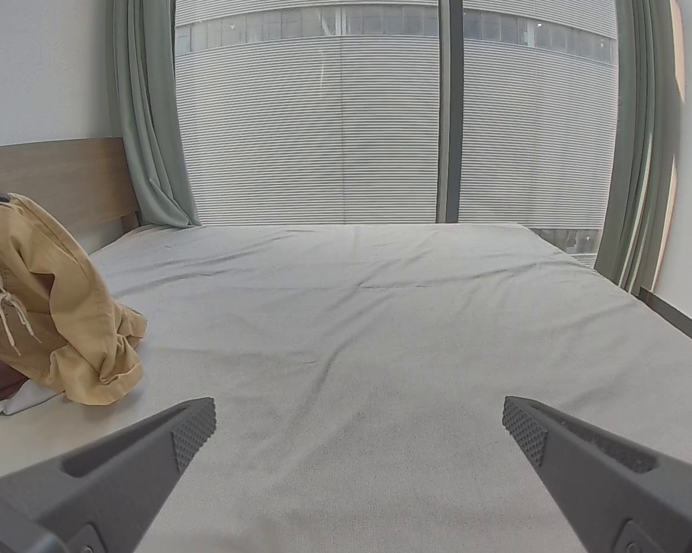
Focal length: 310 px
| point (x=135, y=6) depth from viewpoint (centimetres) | 97.1 |
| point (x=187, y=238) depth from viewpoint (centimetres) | 127.9 |
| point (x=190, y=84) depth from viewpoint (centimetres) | 132.6 |
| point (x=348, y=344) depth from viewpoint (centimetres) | 59.2 |
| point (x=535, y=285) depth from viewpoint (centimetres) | 79.0 |
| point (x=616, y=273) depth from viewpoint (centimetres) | 135.0 |
